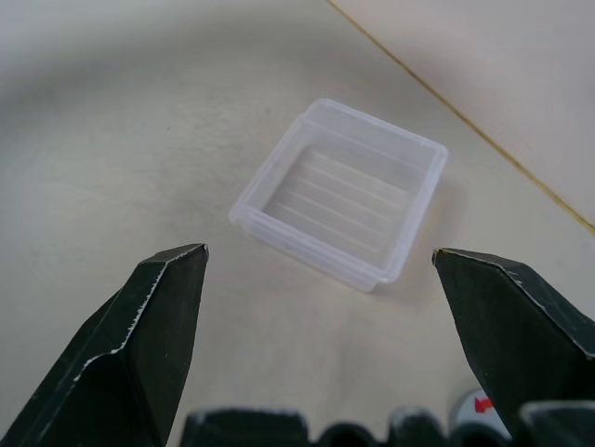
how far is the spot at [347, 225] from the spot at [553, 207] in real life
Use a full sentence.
The straight-line distance between the spot at [553, 207] and the spot at [347, 225] is 155 millimeters.
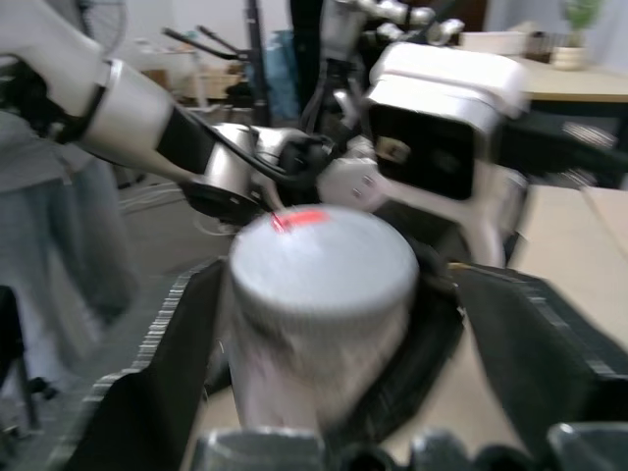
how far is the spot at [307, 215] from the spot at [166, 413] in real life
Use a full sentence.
The straight-line distance between the spot at [166, 413] and the spot at [307, 215] is 72 millimeters.
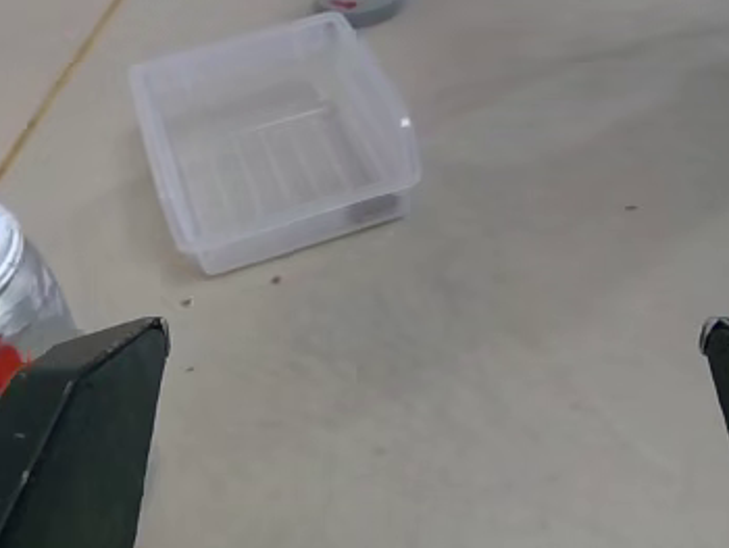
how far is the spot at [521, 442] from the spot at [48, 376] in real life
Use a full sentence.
The straight-line distance between the spot at [48, 376] and the spot at [521, 442] is 198 millimeters.
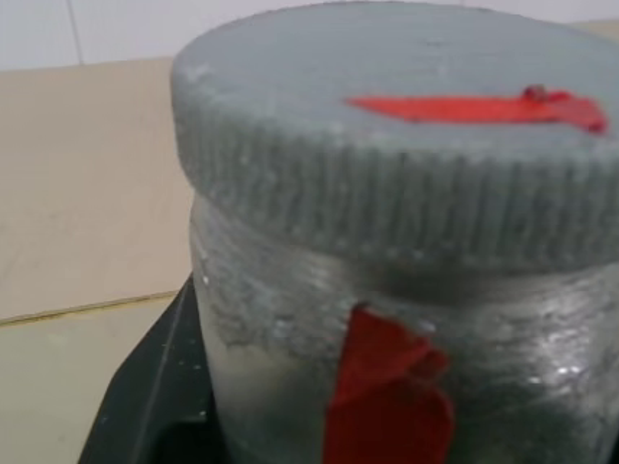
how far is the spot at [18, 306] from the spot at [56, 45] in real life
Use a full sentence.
The straight-line distance between the spot at [56, 45] and the spot at [18, 306] is 336 millimeters.
